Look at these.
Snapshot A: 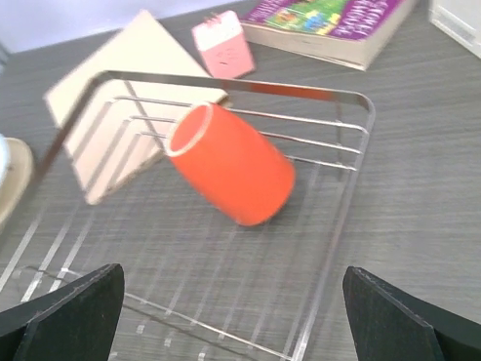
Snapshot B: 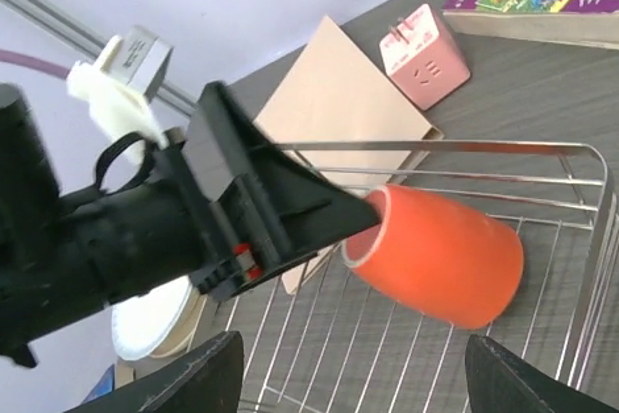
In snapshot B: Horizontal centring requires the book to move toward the left.
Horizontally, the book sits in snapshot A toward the right.
